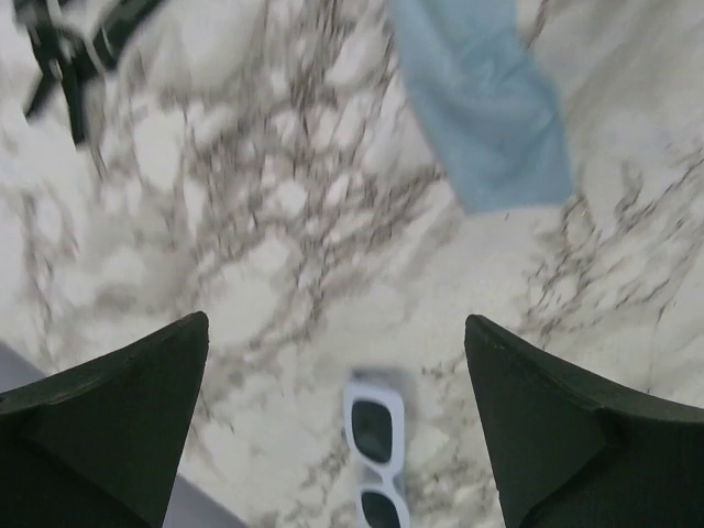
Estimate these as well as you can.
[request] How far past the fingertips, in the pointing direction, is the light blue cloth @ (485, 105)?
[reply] ~11.5 centimetres
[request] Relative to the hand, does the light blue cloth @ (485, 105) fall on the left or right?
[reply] right
